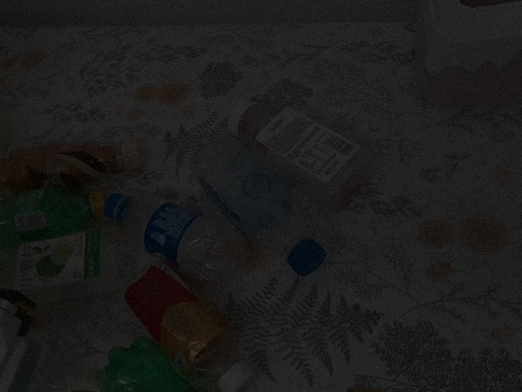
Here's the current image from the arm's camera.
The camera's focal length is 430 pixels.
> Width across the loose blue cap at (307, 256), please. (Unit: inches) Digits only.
1.3
